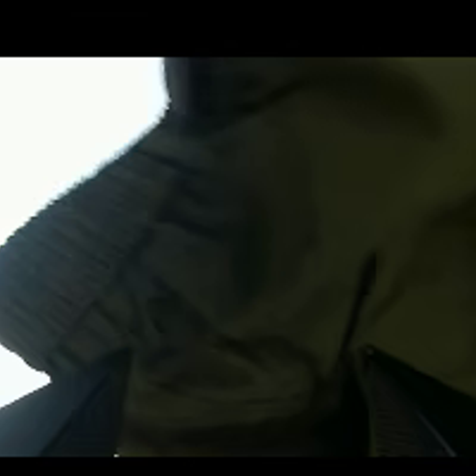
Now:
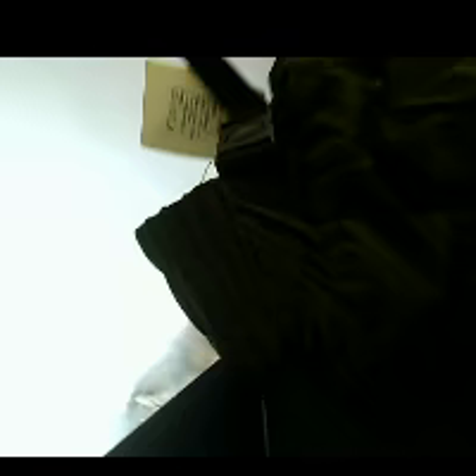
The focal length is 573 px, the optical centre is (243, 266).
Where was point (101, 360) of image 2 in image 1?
[60, 132]
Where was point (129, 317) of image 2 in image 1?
[103, 79]
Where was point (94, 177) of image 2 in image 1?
out of view
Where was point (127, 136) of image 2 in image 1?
out of view
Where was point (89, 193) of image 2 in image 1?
out of view
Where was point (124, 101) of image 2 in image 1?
out of view
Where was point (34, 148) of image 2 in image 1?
out of view
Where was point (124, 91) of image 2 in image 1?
out of view
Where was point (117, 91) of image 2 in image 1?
out of view
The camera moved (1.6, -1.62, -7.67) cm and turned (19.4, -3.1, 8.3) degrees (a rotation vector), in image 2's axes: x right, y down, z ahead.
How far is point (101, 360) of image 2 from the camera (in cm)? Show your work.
Same point in image 1: (60, 132)
Lens distortion: small
Without the rotation = (60, 132) rotated by (-19.4, 3.1, -8.3) degrees = (93, 353)
Parallax in x = 93 − 101 = -8 px, too small to triangulate
Depth by eye ≈ 33.9 cm
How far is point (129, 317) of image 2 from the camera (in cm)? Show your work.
Same point in image 1: (103, 79)
Lens distortion: small
Without the rotation = (103, 79) rotated by (-19.4, 3.1, -8.3) degrees = (131, 298)
Parallax in y = 298 − 317 = -19 px
Pixels from centre = 298 − 266 = 32 px
Depth = (focal length × move down − pixels from centre × move ahead) / parallax = (573 × (-1.62) − 32 × (-7.67)) / (-19) = (-928.26 − (-245.44)) / (-19) = -682.82 / (-19) = 35.9 cm
